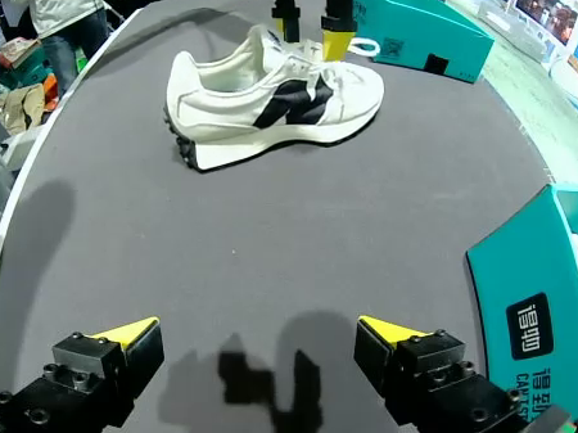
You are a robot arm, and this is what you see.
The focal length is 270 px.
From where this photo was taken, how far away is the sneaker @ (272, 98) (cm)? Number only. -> 25.0
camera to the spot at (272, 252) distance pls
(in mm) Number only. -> 256
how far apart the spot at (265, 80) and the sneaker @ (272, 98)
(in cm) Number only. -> 2.0
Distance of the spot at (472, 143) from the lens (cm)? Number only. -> 37.1
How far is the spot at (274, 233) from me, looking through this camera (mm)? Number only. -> 266
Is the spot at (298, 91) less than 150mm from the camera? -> Nope.
